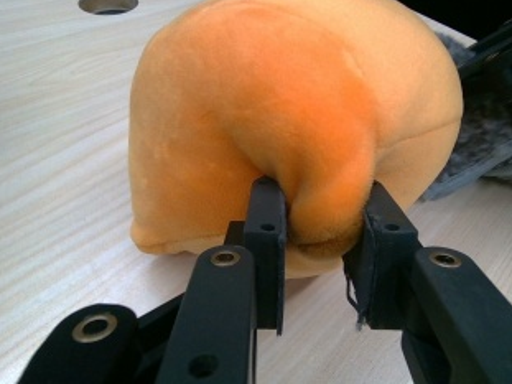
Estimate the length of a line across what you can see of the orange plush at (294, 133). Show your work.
Actual size ≈ 10.2 cm
Edges: (130, 133), (456, 133)
Size in the image = 456 − 130 = 326 px
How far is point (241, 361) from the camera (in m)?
0.047
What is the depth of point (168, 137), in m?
0.096
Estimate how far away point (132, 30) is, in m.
0.289
